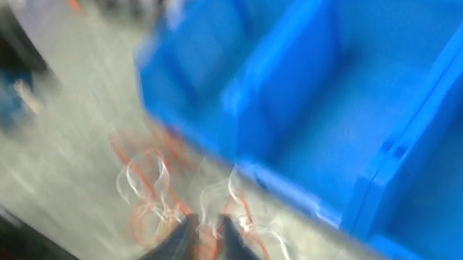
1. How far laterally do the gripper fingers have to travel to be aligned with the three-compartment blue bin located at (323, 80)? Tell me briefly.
Approximately 13.3 cm right.
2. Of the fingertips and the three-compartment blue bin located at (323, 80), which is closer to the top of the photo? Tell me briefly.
The three-compartment blue bin located at (323, 80) is closer to the top edge than the fingertips.
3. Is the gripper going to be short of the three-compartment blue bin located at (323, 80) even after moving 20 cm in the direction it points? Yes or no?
yes
